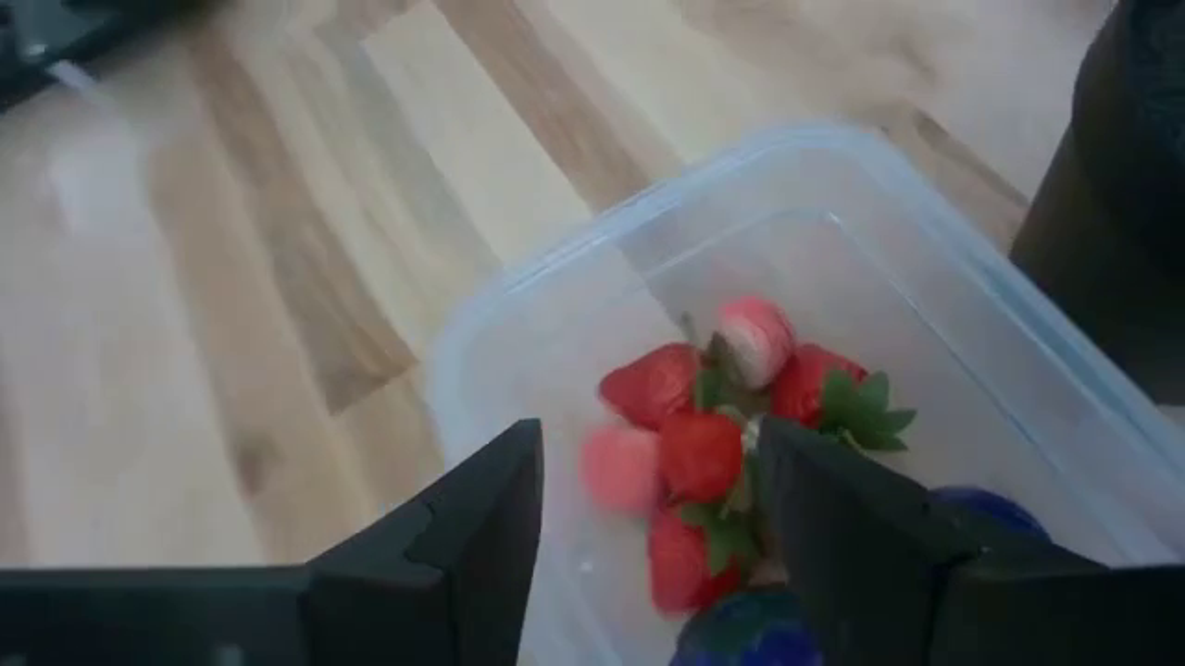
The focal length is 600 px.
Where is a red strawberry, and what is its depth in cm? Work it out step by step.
Location: (648, 389)
Edge pixels: (614, 410), (697, 369)
Apparent size = sqrt((697 - 614)^2 + (410 - 369)^2) = 93 px
True size: about 2.9 cm
Depth = focal length * true size / apparent size = 600 * 2.9 / 93 = 18.7 cm
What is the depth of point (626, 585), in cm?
19.5
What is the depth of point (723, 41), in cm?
27.0
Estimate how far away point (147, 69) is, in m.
0.34
